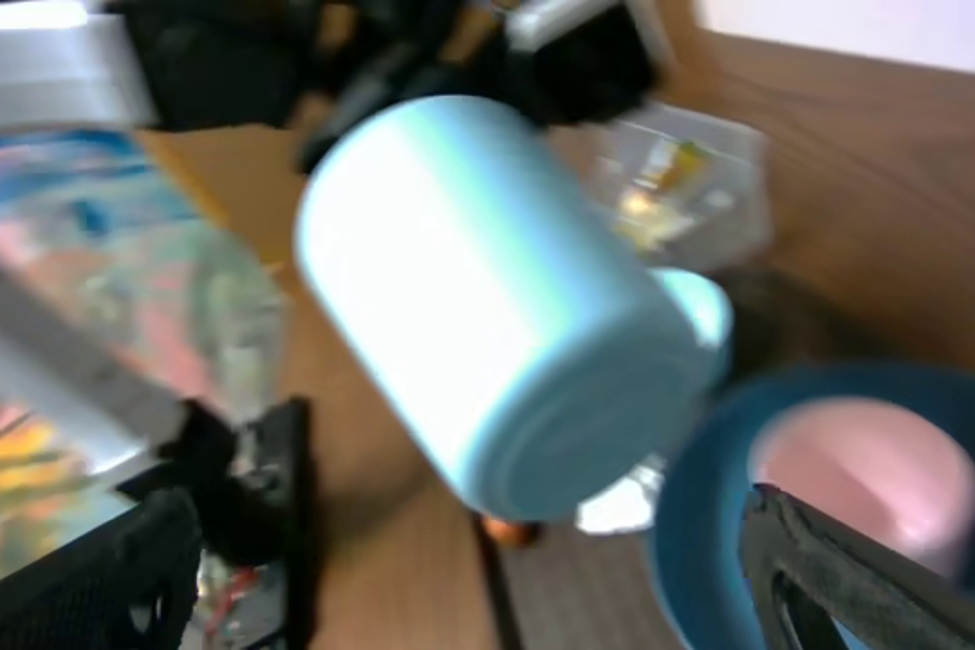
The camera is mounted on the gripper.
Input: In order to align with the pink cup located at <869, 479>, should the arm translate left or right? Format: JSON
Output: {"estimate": "right"}
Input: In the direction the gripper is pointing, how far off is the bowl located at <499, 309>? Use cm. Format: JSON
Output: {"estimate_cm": 4.9}
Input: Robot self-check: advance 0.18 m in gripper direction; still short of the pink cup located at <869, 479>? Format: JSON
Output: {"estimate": false}
